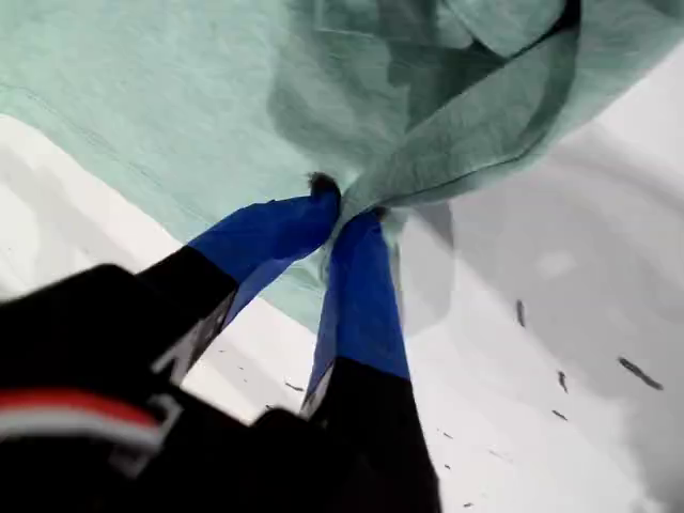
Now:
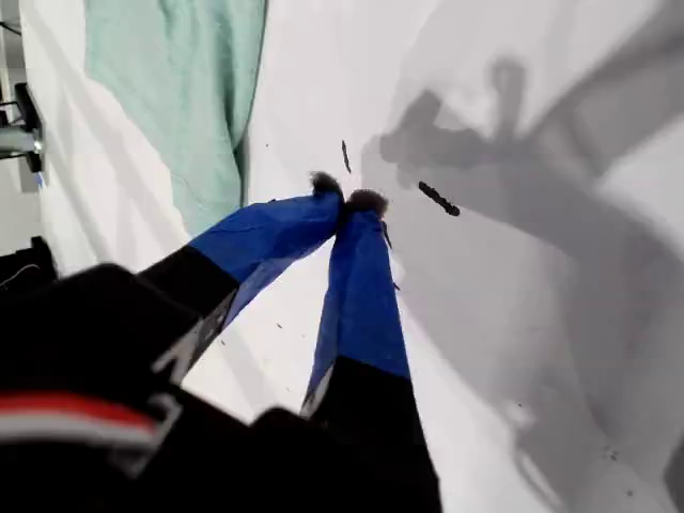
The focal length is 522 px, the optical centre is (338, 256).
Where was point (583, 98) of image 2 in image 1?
out of view
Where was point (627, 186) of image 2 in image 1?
out of view
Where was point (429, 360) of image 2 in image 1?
[583, 442]
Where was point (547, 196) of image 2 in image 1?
out of view
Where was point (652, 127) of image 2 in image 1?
out of view
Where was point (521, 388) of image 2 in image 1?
[678, 468]
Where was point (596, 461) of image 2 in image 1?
out of view
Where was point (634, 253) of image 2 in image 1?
out of view
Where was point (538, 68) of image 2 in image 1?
out of view
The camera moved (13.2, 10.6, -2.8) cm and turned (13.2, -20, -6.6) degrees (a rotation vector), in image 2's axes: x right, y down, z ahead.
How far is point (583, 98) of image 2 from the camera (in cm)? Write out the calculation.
Match in image 1: out of view, so can't triangulate
Depth ≈ 11.9 cm
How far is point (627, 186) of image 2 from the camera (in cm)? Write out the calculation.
Match in image 1: out of view, so can't triangulate
Depth ≈ 11.7 cm
